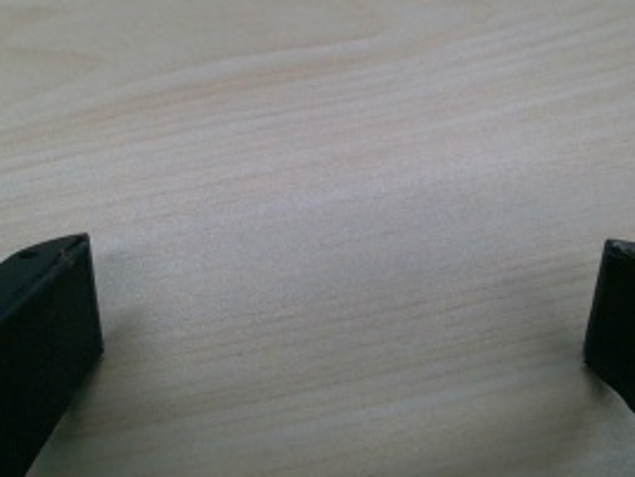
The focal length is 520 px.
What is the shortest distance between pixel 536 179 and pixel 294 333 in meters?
0.065

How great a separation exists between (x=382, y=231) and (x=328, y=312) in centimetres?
2.1

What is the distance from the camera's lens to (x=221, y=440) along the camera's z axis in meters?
0.091

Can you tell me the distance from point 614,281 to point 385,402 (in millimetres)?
43

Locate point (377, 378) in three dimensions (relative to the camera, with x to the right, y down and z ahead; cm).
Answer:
(1.1, 2.6, 9.7)

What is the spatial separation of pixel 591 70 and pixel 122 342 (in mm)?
129

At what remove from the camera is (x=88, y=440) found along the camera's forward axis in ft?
0.296

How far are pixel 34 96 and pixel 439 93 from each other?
10.0cm

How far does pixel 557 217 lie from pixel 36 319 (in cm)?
10.2

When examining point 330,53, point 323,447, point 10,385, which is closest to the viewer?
point 10,385

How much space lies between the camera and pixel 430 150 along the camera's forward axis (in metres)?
0.120

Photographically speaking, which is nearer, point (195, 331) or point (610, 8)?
point (195, 331)

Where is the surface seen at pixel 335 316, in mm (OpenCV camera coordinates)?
(3, 15, 102)

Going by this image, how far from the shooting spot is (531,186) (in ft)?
0.382

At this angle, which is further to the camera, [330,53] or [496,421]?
[330,53]

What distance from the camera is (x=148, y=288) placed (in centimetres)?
10.3

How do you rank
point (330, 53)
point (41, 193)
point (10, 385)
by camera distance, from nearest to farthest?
point (10, 385) → point (41, 193) → point (330, 53)

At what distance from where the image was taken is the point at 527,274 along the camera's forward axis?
0.107 meters

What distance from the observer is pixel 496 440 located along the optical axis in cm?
9.3

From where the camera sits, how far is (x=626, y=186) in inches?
4.61

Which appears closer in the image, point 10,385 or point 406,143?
point 10,385

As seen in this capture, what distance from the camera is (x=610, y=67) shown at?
0.133 m

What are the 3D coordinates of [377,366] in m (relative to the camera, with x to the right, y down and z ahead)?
(0.011, 0.024, 0.098)
